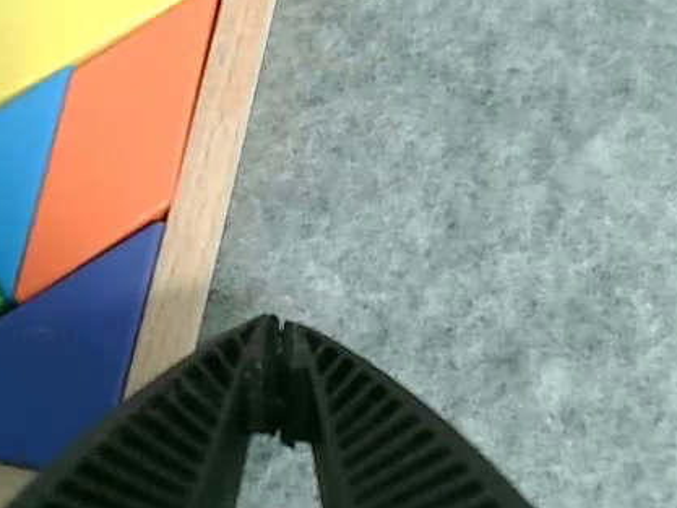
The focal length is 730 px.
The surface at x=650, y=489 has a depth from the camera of 6 inches.
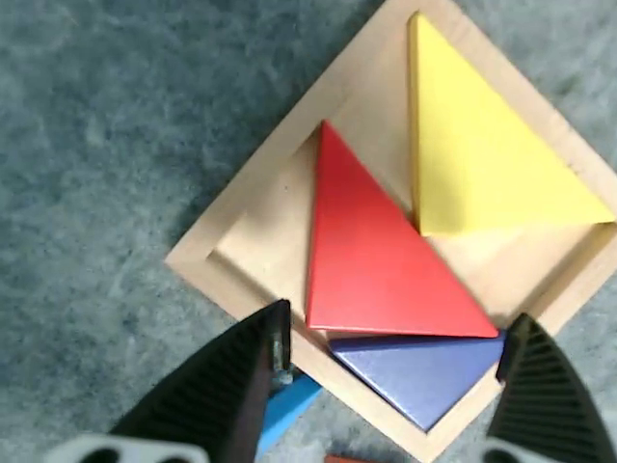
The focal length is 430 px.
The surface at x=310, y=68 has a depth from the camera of 6 inches.
